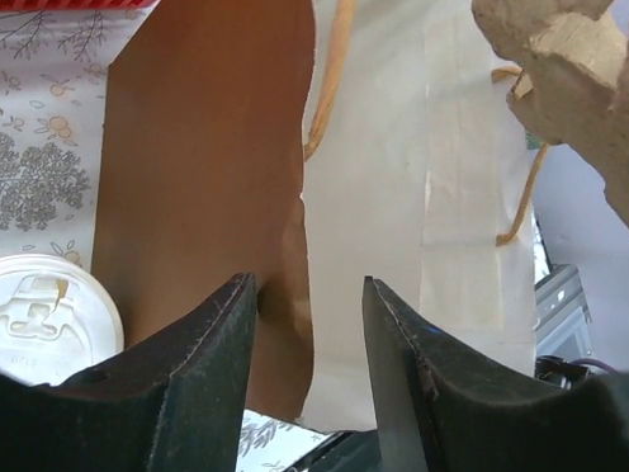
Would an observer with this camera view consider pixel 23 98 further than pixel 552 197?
No

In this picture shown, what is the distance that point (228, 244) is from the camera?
179 mm

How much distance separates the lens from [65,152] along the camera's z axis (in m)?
0.351

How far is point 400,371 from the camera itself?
8.6cm

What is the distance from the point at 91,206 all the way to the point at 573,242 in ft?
2.141

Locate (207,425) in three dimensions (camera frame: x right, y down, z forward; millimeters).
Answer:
(-18, 32, 85)

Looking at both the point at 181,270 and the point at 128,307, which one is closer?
the point at 181,270

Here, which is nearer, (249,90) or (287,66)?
(287,66)

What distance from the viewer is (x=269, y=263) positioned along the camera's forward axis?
0.156 meters

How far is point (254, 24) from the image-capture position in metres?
0.173

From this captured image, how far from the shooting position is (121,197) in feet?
1.010

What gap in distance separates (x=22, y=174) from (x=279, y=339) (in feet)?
0.897

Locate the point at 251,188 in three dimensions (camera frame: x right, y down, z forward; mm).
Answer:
(-21, -16, 168)

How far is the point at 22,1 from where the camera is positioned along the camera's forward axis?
0.314 meters

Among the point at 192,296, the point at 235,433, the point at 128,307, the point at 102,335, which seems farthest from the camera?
the point at 128,307

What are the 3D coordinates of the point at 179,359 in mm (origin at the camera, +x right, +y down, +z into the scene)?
(-23, 21, 84)

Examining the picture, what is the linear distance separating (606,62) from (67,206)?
34.3cm

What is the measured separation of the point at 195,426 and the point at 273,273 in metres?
0.079

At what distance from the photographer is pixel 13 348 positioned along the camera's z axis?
0.227m

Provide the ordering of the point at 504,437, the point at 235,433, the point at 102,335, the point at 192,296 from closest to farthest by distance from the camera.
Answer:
the point at 504,437
the point at 235,433
the point at 192,296
the point at 102,335

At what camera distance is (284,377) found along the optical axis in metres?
0.148

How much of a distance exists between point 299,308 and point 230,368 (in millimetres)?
41

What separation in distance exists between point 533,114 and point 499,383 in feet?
0.274
